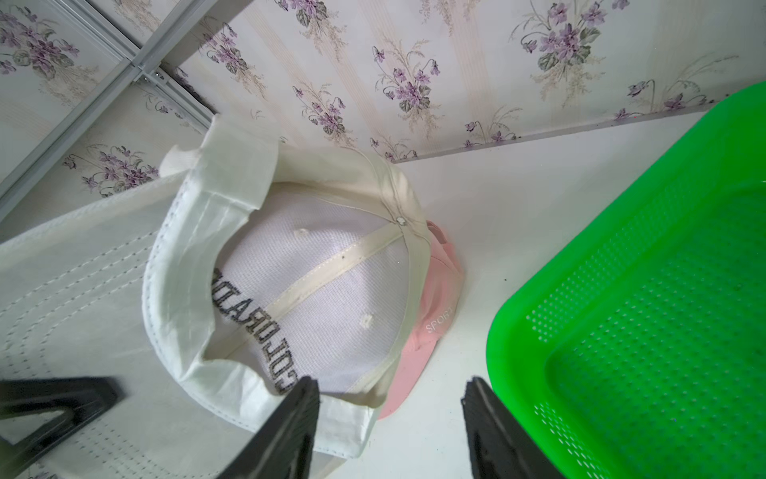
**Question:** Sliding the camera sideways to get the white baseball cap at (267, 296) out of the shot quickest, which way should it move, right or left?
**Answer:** right

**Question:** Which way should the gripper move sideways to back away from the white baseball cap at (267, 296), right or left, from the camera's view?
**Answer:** right

